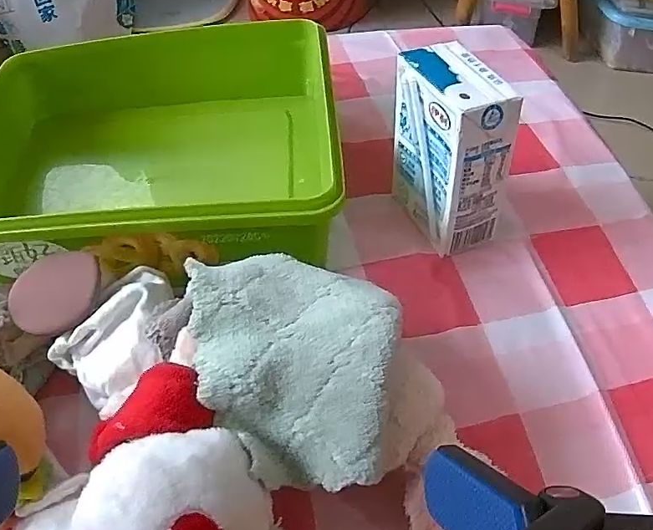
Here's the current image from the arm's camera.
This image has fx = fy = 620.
Seen from the camera, the spot at pixel column 455, row 491 lies at a depth of 112mm.
Seen from the camera, the spot at pixel column 627, row 381 lies at a depth of 309mm.
Seen from the camera, the spot at pixel column 377, row 508 lies at a depth of 268mm.
